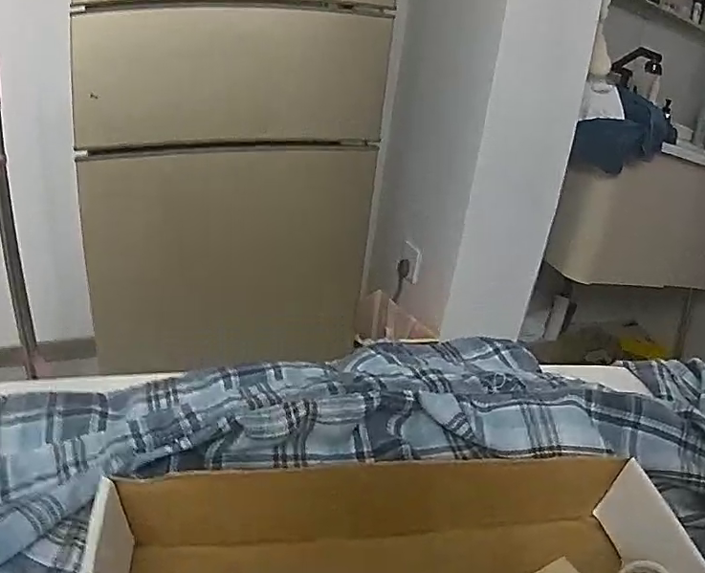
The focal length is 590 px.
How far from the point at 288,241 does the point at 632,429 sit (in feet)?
2.708

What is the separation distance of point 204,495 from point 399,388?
0.129m

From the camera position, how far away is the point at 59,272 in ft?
4.685

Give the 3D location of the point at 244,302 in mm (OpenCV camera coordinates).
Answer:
(-202, 28, 1096)

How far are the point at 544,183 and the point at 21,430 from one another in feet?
4.015

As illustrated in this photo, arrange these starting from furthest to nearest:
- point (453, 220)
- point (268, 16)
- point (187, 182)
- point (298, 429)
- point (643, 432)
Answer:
point (453, 220) → point (187, 182) → point (268, 16) → point (643, 432) → point (298, 429)

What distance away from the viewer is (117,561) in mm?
186

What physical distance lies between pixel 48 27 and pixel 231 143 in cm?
65.1

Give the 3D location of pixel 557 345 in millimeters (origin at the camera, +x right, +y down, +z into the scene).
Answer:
(712, 182, 1960)

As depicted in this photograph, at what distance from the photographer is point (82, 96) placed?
0.835m

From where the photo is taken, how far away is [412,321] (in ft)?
4.643

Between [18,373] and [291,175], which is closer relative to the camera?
[291,175]

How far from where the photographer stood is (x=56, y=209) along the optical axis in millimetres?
1356

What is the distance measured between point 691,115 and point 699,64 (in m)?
0.199

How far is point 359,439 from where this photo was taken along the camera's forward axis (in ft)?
0.947

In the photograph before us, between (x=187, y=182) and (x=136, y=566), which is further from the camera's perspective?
(x=187, y=182)

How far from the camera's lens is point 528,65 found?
1136 mm

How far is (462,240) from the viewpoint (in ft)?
4.238

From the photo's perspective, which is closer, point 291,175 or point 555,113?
point 291,175

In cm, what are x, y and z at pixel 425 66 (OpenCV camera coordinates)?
(18.1, -55.5, 138.9)

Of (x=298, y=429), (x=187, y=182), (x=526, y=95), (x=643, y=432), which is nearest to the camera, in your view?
(x=298, y=429)

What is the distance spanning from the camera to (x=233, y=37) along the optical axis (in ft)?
2.866

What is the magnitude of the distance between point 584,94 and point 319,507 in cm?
129.3
